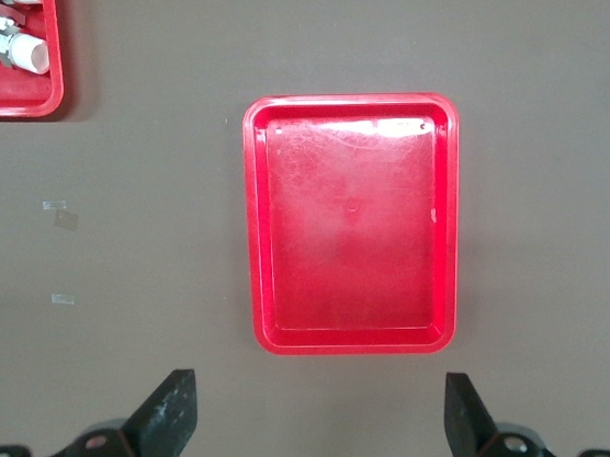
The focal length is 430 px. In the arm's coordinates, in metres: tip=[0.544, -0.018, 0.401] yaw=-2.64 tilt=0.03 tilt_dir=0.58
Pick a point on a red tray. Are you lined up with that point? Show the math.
Red tray: at (351, 175)
Spot straight below the gripper: (349, 236)
Offset right in the image ≈ 0.005 m
Offset up in the image ≈ 0.079 m
Image right, in the arm's axes = (cos(yaw), sin(yaw)) = (cos(-2.64), sin(-2.64)) = (-0.877, -0.481)
Image up, in the arm's axes = (-sin(yaw), cos(yaw)) = (0.481, -0.877)
Move = offset right × image right + offset up × image up = 0.005 × (-0.877, -0.481) + 0.079 × (0.481, -0.877) = (0.034, -0.072) m
Goal = tip + move = (0.544, -0.018) + (0.034, -0.072) = (0.578, -0.090) m
Distance to move = √(0.034² + (-0.072)²) = 0.080 m
Lined up (within 0.02 m)? 0.080 ≥ 0.02, so no
